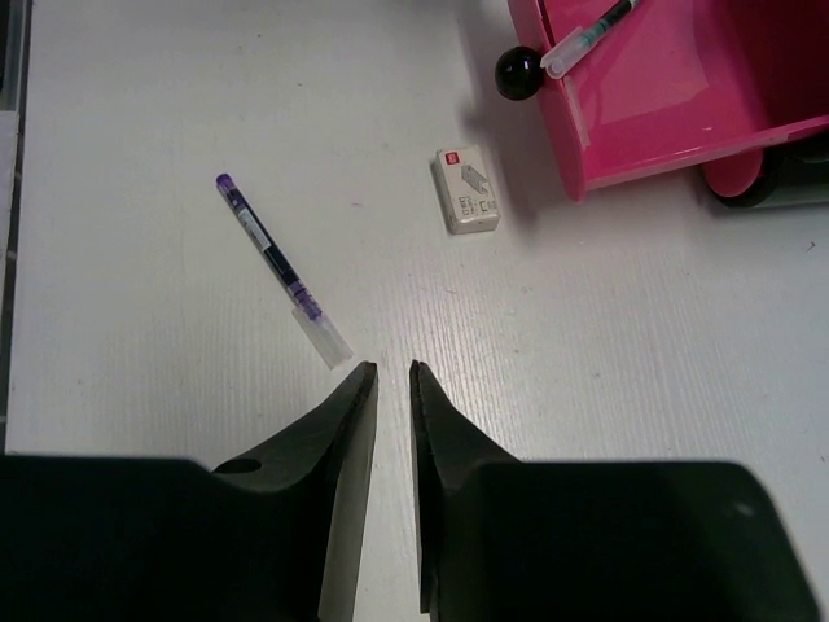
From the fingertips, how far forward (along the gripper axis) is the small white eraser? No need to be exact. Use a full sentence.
Along where the gripper points, the separation between its tips and the small white eraser is 18 cm.

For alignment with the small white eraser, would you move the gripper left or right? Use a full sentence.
The small white eraser is positioned to the gripper's right.

